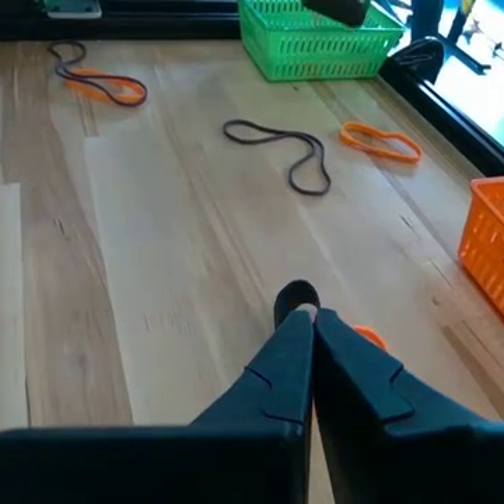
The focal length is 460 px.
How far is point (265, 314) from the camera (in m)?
0.258
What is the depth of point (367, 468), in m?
0.064
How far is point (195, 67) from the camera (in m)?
0.451
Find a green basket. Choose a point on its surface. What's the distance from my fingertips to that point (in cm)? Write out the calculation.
Where the fingertips would meet: pixel (318, 328), depth ~ 10.9 cm
Green basket: pixel (303, 48), depth ~ 43.0 cm
Forward = object depth - fingertip depth = 43.0 - 10.9 = 32.1 cm
Right of the fingertips ~ 1.7 cm
Down from the fingertips ~ -21.1 cm
Straight-line distance = sqrt(forward**2 + right**2 + down**2) = sqrt(32.1**2 + 1.7**2 + (-21.1)**2) = 38.5 cm
